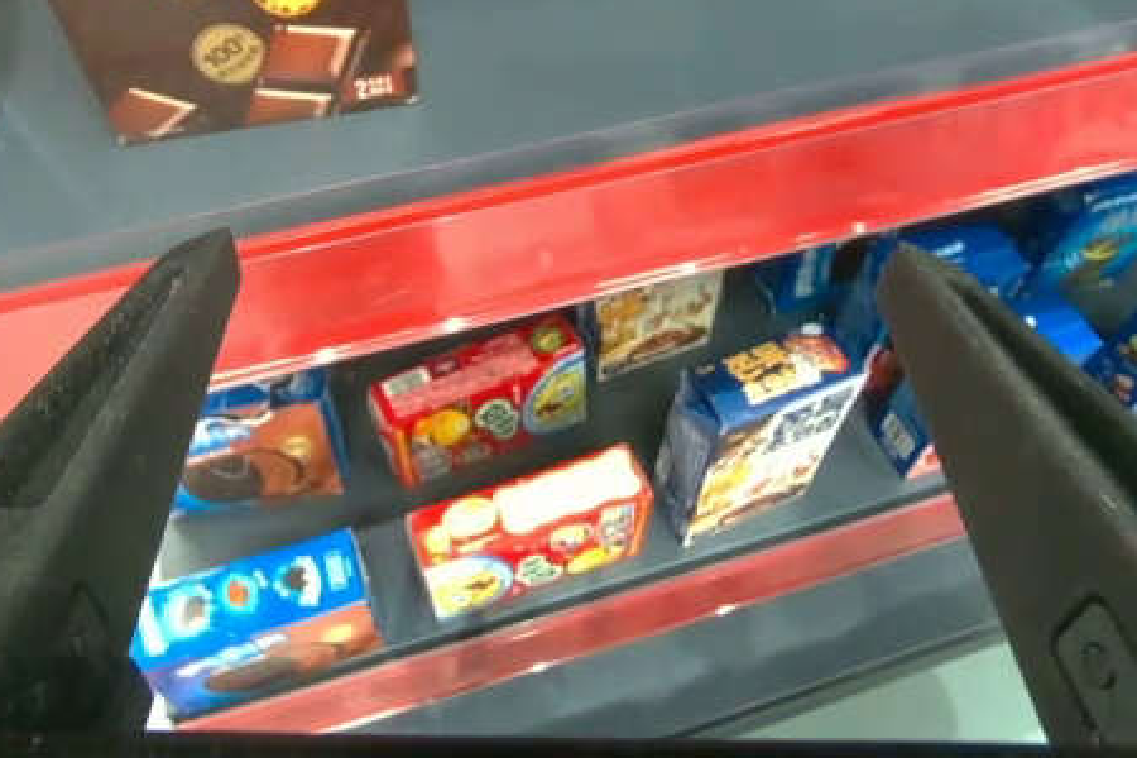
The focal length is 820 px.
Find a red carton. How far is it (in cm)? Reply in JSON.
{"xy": [496, 392], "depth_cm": 60.1}
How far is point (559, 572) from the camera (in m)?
0.585
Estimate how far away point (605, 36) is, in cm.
29.2
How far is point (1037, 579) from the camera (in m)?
0.090
